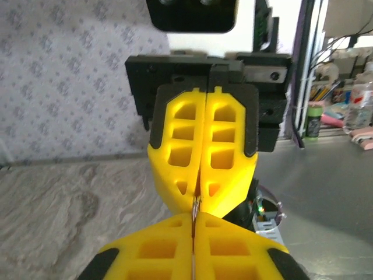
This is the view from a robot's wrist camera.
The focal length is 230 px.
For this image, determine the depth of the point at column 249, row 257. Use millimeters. 61
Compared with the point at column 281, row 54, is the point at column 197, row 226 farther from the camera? Nope.
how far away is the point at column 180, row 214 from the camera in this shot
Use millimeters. 86
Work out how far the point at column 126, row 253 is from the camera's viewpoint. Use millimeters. 62
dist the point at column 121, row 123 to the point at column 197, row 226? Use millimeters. 726
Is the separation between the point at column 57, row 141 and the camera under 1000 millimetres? Yep.
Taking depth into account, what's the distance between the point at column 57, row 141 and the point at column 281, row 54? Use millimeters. 838
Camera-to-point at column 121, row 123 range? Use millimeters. 761
